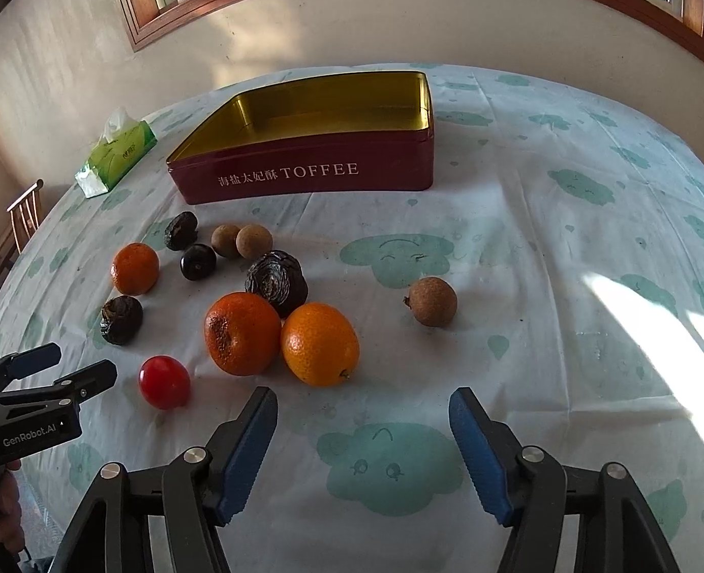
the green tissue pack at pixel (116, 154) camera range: 14 inches
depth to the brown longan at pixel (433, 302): 6 inches
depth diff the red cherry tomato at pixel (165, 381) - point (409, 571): 2 inches
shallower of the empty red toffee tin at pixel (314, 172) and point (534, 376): point (534, 376)
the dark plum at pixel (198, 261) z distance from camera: 8 inches
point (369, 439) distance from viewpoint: 5 inches
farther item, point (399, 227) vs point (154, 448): point (399, 227)
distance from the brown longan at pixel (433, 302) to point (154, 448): 7 inches
